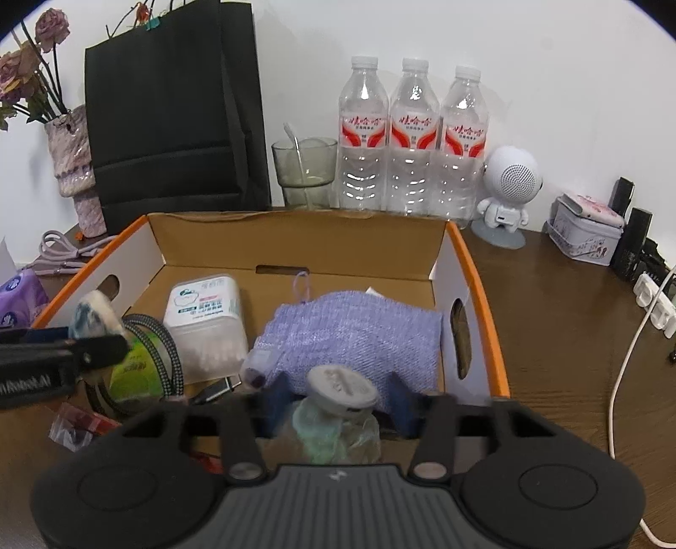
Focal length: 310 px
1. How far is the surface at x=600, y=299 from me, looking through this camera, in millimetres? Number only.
297
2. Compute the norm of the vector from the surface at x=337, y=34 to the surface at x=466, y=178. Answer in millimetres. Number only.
258
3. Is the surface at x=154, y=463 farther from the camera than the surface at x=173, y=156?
no
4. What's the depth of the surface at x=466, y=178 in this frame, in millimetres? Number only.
354
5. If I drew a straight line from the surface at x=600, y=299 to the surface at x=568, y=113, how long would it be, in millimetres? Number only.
267
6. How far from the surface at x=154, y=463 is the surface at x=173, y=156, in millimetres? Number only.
388
